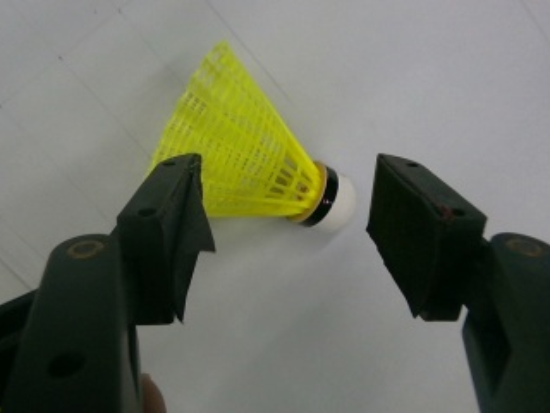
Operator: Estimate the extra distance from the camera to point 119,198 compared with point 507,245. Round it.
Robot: 7 centimetres.
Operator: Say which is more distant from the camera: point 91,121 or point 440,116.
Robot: Point 440,116.
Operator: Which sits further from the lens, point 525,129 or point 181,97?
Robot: Point 525,129.
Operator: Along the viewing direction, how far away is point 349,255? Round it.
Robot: 17 centimetres.
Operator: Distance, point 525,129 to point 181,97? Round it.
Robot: 16 centimetres.
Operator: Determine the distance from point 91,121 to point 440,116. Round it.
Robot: 15 centimetres.
